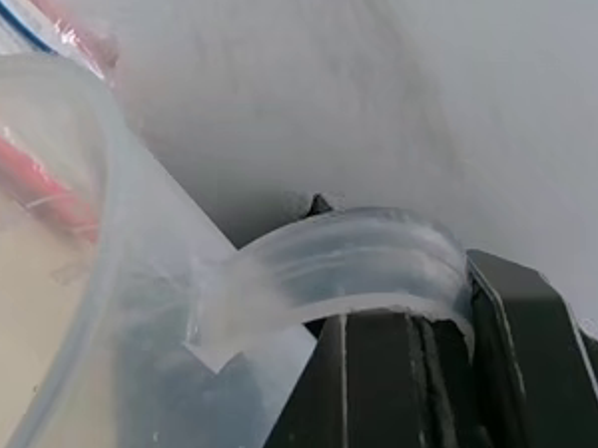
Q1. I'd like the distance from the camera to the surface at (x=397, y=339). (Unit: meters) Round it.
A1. 0.07

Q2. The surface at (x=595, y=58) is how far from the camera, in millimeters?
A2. 793

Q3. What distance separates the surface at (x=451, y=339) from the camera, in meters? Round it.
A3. 0.07

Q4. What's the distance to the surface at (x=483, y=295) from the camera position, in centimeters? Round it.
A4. 7

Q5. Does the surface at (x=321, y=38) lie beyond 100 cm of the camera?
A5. No.

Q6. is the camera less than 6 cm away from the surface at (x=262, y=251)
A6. No.

